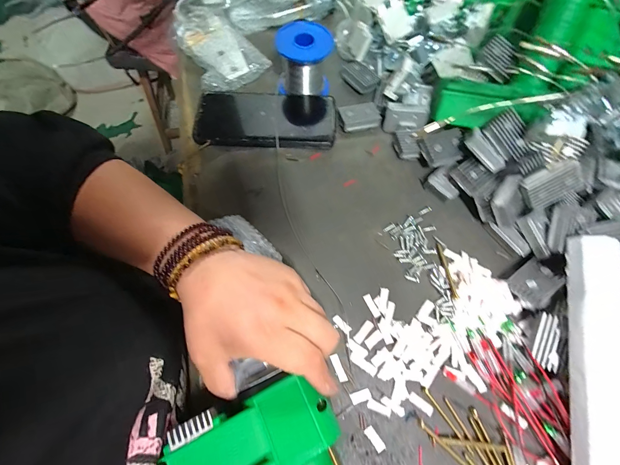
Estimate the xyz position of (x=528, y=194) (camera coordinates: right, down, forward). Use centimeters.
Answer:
(21.2, -3.6, 26.7)

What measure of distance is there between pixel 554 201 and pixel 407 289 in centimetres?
16.6

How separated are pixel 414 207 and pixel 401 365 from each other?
0.16 meters

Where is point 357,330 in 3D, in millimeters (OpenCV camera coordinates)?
(43, 89, 251)

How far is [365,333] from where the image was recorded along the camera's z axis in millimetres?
250

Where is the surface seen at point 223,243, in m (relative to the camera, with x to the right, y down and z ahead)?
(-0.069, 0.009, 0.222)

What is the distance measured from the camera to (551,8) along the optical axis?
0.27 metres

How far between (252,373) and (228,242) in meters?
0.10

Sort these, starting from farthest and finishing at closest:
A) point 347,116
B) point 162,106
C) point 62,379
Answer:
point 162,106 → point 347,116 → point 62,379

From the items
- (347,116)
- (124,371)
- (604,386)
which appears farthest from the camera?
(347,116)

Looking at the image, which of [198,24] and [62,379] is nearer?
[62,379]

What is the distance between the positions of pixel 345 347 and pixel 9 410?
214mm

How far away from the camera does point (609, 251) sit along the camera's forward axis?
22.7 cm

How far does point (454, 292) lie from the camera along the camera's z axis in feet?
0.87

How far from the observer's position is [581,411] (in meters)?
0.21

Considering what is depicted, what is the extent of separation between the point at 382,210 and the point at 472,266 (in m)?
0.10

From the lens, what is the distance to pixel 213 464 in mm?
177

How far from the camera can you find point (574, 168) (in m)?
0.25

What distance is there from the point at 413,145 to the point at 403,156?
1.6cm

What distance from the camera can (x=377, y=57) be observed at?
1.192 feet

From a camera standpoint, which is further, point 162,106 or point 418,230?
point 162,106

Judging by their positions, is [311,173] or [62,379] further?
[311,173]

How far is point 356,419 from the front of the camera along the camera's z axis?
227 mm
